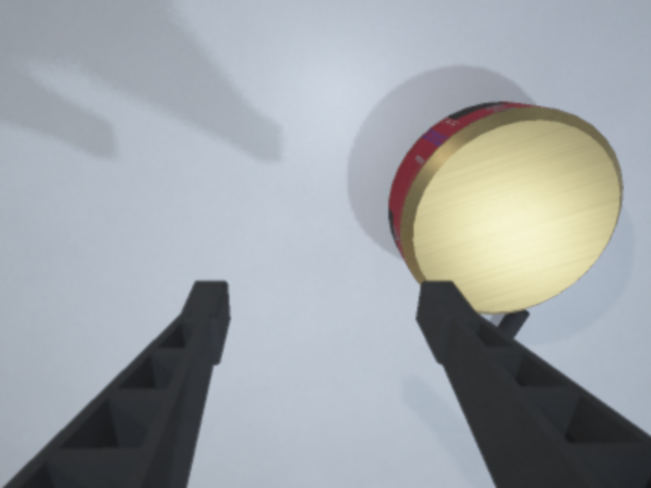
Operator: depth from camera for the can at <506, 203>
A. 23.7 centimetres B. 16.1 centimetres
Robot: B.
Operator: What's the spatial distance between the can at <506, 203> and the surface at <333, 23>?
A. 9.6 centimetres B. 17.3 centimetres
Robot: A.
Operator: Range to the surface at <524, 91>?
A. 18.0 centimetres B. 8.3 centimetres C. 3.8 centimetres D. 1.8 centimetres
Robot: A.
Operator: Identify the one closer to the camera: the surface at <481, 289> or the surface at <212, 271>.
A. the surface at <481, 289> B. the surface at <212, 271>
Robot: A.
Operator: Guess how far the surface at <46, 334> is from the lens.
A. 6.9 centimetres B. 12.1 centimetres C. 21.2 centimetres
Robot: C.
Operator: What's the range from the camera to the surface at <644, 121>?
A. 4.6 centimetres B. 2.3 centimetres C. 18.8 centimetres D. 9.3 centimetres
Robot: C.
Operator: what depth is the surface at <150, 153> at
A. 79.5 centimetres B. 166.9 centimetres C. 18.0 centimetres D. 37.9 centimetres
Robot: C.
